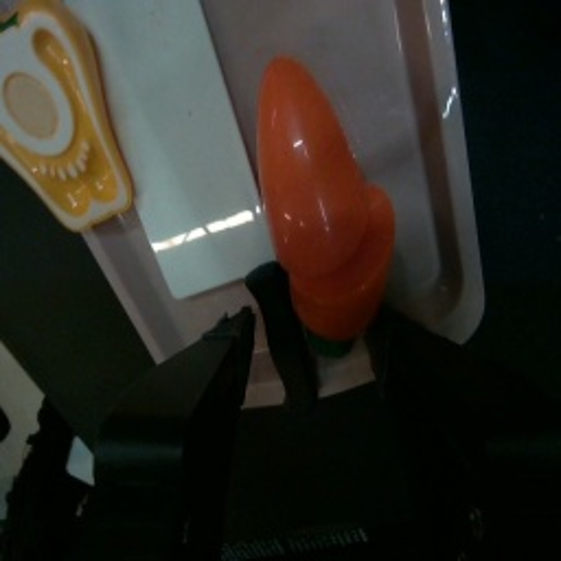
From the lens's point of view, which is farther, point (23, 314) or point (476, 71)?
point (23, 314)

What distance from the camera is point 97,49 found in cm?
11.2

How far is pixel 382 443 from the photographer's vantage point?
0.178m

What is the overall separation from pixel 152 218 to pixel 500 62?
0.413ft

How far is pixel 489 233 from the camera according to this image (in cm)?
12.5

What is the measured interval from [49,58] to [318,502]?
20.6 cm

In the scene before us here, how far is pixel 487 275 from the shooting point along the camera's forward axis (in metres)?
0.132

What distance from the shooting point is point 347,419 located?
0.175m

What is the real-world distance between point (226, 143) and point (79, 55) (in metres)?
0.048

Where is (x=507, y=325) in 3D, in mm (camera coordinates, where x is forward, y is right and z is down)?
(139, 92, 14)

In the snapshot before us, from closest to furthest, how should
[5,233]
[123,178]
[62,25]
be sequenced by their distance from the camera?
[62,25] → [123,178] → [5,233]

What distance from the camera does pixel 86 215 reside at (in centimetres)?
13.2

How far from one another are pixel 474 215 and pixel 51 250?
185 millimetres

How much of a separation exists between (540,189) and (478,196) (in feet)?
0.063

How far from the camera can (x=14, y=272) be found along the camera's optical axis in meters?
0.174

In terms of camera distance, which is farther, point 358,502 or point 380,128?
point 358,502

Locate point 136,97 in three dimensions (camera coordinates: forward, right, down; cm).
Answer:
(11.5, -4.9, -4.6)

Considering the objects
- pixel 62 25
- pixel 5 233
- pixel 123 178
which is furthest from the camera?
pixel 5 233

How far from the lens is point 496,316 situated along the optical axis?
5.44 inches

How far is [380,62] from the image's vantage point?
0.108 metres

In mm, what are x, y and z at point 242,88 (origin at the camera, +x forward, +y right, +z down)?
(117, -14, -49)

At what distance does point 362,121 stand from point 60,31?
96 mm
